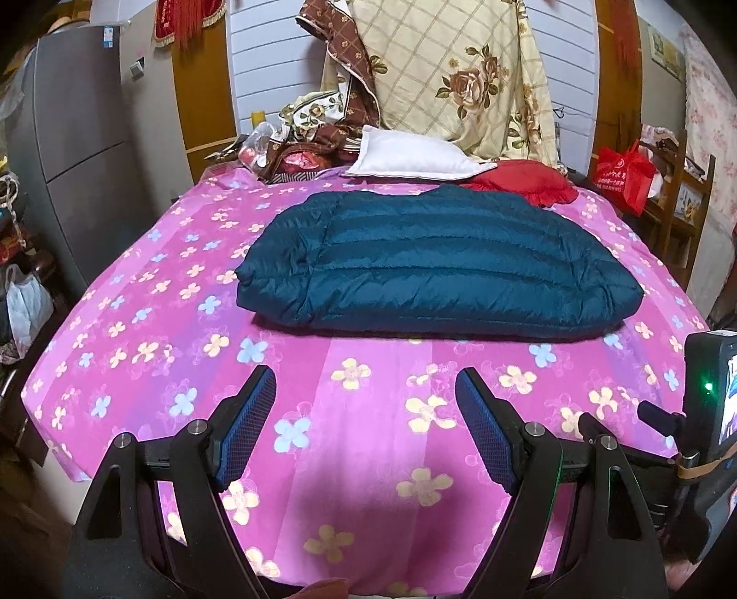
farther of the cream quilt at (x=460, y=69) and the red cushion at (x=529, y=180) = cream quilt
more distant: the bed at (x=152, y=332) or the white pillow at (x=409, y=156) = white pillow
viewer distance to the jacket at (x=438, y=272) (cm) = 29.5
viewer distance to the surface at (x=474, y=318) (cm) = 28.6
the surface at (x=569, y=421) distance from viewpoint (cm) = 21.8
